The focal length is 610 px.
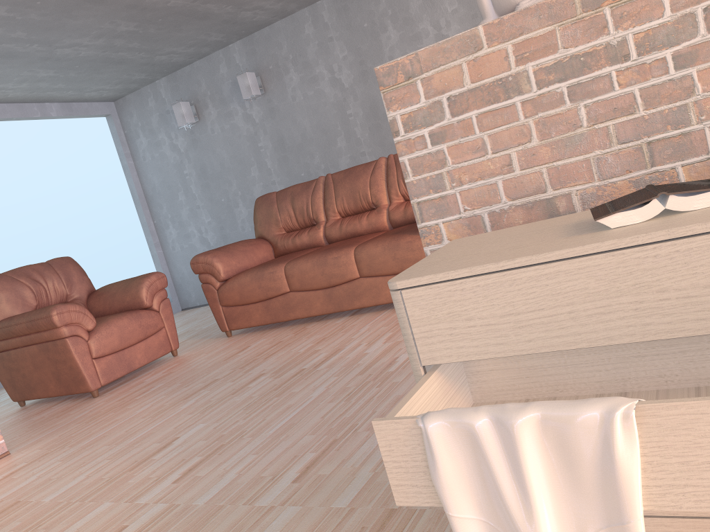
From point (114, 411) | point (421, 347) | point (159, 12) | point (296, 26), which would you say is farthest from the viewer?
point (296, 26)

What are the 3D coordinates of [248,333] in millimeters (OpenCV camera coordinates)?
(-778, 494, 4493)

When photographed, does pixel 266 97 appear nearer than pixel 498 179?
No

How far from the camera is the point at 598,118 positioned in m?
1.29

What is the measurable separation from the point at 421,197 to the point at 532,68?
1.27ft

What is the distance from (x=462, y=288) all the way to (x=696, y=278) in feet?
1.13

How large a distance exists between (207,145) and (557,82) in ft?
18.1

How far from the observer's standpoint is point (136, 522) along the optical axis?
1.88m

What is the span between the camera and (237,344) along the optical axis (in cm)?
420

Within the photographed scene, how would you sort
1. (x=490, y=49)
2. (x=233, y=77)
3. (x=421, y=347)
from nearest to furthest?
(x=421, y=347), (x=490, y=49), (x=233, y=77)

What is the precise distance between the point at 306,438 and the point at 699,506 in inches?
62.2

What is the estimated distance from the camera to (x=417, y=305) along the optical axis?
1076 mm

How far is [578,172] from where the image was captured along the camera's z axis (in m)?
1.33

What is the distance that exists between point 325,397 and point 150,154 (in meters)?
5.08

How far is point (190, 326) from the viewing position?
224 inches

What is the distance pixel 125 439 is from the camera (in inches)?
109

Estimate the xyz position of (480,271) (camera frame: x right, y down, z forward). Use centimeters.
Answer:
(21, 1, 101)

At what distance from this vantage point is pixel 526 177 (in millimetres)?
1384

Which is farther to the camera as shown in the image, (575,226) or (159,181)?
(159,181)

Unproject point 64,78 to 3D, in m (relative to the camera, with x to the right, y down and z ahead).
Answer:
(-2.62, -1.69, 5.55)

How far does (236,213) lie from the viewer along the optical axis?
21.1 ft

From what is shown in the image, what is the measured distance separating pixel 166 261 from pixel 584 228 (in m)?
6.55

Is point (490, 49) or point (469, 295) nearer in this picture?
point (469, 295)
